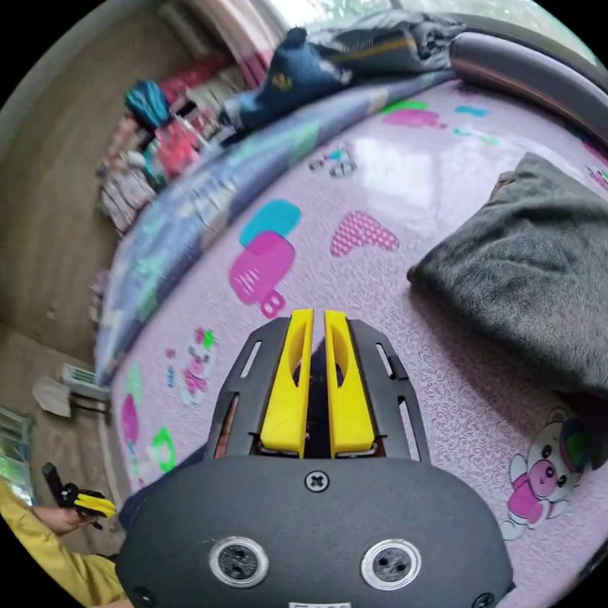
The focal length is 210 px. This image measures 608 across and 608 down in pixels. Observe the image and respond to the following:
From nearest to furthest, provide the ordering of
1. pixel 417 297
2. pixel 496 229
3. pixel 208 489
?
pixel 208 489
pixel 496 229
pixel 417 297

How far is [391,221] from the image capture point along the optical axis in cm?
31.9

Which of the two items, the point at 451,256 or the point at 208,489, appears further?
the point at 451,256

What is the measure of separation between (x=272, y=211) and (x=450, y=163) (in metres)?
0.402

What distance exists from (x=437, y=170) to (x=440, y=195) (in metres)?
0.078

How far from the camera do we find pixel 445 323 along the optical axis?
225 millimetres

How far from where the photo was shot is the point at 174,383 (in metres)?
0.409

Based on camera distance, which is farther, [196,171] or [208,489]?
[196,171]

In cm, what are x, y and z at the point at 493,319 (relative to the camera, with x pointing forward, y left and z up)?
(15.5, -17.9, -1.2)

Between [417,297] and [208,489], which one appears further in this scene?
[417,297]

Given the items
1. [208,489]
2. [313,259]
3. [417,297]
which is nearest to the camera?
[208,489]

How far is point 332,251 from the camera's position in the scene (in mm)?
351

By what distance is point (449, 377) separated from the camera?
0.200 meters

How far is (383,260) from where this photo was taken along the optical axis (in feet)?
0.984

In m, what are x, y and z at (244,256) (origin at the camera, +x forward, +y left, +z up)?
(0.460, 0.131, 0.106)

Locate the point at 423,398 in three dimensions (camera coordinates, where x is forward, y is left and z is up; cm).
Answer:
(20.5, -13.5, -10.6)

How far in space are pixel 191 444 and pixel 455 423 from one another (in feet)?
1.421

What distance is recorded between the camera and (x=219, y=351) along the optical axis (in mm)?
380

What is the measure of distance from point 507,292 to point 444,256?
8.0 cm

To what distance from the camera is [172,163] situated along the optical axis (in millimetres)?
1011

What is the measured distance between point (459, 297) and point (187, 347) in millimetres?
495

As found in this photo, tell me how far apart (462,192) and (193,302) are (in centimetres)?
60.2

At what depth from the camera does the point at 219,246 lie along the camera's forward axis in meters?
0.532
